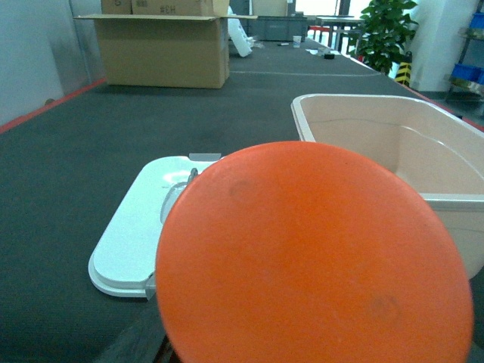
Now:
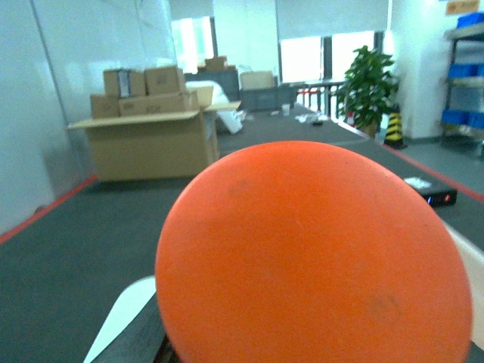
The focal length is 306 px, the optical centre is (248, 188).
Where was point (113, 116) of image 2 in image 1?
[124, 13]
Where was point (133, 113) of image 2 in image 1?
[146, 12]
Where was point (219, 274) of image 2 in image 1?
moved
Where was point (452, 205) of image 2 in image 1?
hidden
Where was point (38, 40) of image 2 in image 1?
out of view
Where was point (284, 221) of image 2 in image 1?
moved
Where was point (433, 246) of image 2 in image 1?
on the gripper
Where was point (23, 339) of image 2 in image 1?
[59, 191]
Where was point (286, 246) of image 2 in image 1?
moved
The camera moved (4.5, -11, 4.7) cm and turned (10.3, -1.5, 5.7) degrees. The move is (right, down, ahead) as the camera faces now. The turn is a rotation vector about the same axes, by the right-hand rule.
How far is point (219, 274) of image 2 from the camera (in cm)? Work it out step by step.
Match in image 1: it moved, so can't triangulate
Estimated depth ≈ 6.3 cm
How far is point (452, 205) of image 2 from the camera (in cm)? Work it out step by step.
Match in image 1: hidden, so can't triangulate
Estimated depth ≈ 80.3 cm
